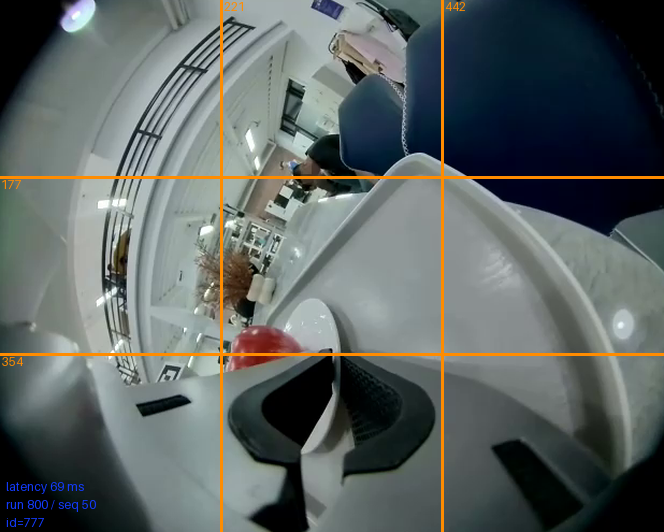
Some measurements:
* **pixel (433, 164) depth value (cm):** 10
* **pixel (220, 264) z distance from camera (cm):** 44
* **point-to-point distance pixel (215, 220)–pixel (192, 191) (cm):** 158
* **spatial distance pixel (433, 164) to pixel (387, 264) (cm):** 8
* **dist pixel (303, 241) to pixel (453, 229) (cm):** 38
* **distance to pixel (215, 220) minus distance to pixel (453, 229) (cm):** 199
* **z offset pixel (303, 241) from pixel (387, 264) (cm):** 31
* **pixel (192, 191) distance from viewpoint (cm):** 264
